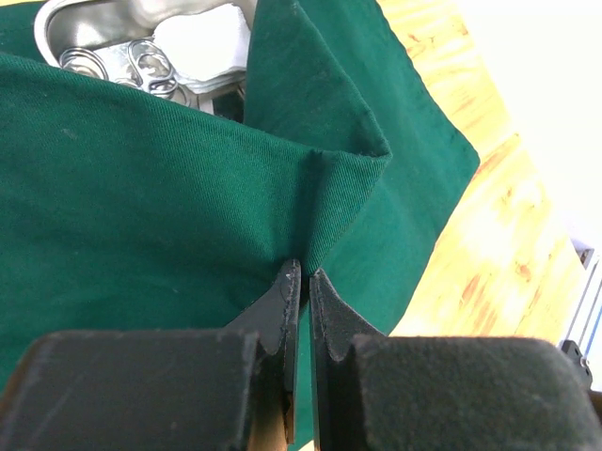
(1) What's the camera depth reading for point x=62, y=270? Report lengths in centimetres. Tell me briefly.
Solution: I'd estimate 17.1 cm.
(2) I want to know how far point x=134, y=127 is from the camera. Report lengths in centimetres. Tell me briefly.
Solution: It's roughly 14.3 cm from the lens.
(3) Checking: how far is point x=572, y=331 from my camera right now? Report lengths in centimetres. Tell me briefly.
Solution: I'd say 53.0 cm.
